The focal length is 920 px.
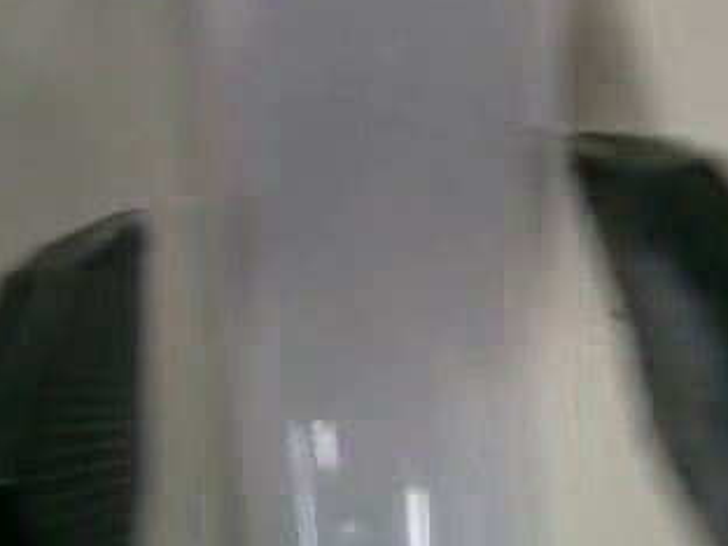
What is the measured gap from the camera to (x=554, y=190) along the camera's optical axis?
0.11 meters

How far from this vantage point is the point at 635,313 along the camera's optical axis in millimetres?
93

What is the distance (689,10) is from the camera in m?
0.11

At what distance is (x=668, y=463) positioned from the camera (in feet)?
0.29

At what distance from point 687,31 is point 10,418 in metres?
0.08

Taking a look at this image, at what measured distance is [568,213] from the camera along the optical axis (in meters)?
0.11

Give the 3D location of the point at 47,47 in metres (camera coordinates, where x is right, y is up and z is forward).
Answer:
(-0.047, 0.033, 0.130)

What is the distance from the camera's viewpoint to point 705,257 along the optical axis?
0.08 metres

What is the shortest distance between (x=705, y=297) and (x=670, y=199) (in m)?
0.01

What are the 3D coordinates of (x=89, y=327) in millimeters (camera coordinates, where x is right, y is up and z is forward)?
(-25, -5, 82)

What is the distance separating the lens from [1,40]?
0.13 metres

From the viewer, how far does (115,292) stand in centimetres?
9.1

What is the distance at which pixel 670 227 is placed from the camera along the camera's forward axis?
85 mm

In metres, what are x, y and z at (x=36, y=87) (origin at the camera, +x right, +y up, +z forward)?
(-0.049, 0.028, 0.133)
